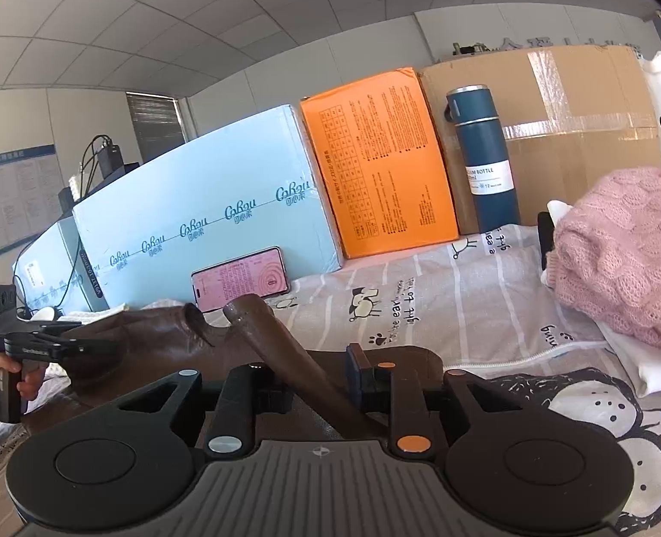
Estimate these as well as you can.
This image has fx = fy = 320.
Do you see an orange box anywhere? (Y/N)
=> Y.
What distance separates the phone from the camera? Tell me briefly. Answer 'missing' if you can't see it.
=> It's about 47.9 centimetres away.
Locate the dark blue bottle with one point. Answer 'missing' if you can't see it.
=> (484, 160)
